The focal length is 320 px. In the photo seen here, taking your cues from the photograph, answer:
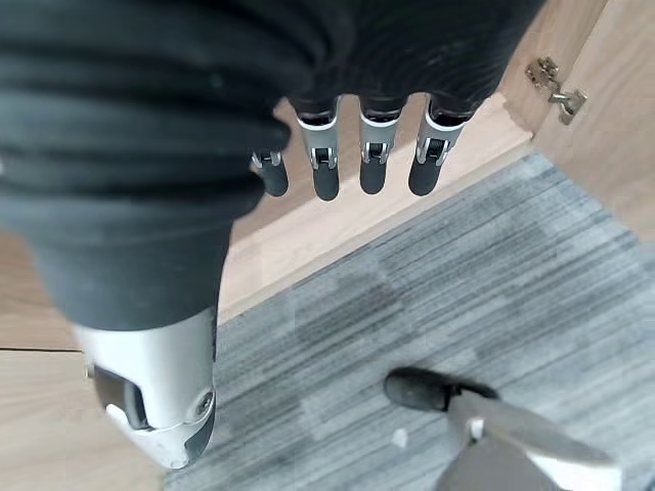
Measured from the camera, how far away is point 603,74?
1.272 feet

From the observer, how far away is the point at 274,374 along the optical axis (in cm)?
61.5

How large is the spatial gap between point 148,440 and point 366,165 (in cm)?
15.0

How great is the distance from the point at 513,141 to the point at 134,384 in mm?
664

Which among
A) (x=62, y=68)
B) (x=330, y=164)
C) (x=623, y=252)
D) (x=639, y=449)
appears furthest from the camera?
(x=623, y=252)

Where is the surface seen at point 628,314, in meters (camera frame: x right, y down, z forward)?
(0.497, 0.083, 0.504)

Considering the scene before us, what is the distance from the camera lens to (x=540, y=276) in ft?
1.80

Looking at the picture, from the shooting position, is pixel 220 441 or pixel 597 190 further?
pixel 220 441

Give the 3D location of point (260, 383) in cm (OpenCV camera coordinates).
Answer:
(-9.5, 23.2, 61.8)

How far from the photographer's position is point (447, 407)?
0.52 meters

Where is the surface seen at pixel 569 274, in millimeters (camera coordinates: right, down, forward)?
(429, 22, 540)

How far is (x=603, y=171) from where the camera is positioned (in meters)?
0.47

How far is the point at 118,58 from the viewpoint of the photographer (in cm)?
3.6

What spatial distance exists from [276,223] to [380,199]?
0.20m

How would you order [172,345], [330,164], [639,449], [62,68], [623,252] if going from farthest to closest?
[623,252]
[639,449]
[330,164]
[172,345]
[62,68]

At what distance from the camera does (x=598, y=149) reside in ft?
1.51

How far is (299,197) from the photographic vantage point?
0.62 m

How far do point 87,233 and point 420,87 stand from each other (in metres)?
0.07

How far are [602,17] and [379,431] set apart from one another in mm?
626

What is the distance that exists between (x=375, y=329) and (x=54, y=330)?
1.608 feet

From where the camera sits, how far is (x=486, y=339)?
54.5 centimetres

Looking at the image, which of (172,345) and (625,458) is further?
(625,458)

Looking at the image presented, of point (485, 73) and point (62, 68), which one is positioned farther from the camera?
point (485, 73)
